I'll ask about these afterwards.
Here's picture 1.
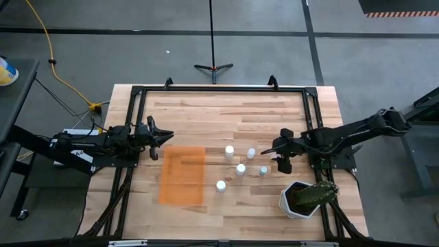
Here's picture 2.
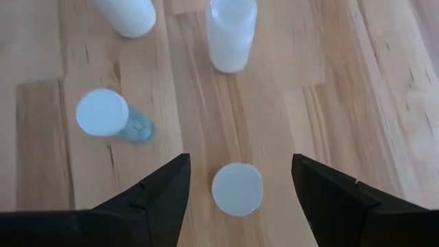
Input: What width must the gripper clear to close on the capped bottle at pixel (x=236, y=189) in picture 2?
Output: 0.026 m
